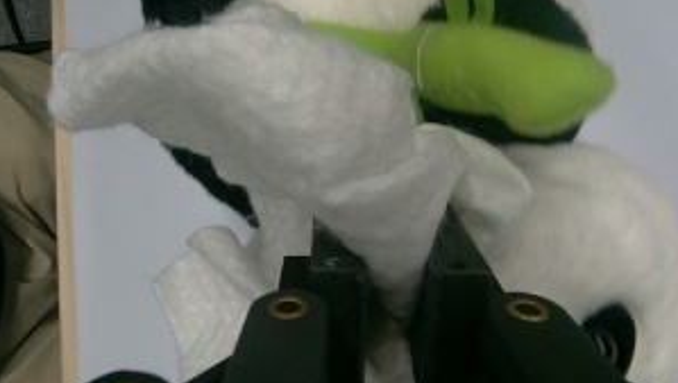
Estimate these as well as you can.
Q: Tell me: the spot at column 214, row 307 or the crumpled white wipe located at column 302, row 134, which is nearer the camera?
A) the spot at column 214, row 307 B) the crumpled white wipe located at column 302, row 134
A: B) the crumpled white wipe located at column 302, row 134
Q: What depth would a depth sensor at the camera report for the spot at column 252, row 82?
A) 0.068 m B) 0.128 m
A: A) 0.068 m
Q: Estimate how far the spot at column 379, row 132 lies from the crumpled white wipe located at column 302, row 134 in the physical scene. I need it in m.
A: 0.011 m
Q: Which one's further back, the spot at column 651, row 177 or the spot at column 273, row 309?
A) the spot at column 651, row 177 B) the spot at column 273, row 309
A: A) the spot at column 651, row 177
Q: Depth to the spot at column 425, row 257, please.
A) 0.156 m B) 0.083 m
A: B) 0.083 m
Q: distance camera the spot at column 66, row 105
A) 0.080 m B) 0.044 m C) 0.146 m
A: A) 0.080 m
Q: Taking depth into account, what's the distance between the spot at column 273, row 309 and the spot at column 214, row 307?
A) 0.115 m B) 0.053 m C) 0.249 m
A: B) 0.053 m
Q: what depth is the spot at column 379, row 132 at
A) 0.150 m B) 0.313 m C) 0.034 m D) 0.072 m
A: D) 0.072 m
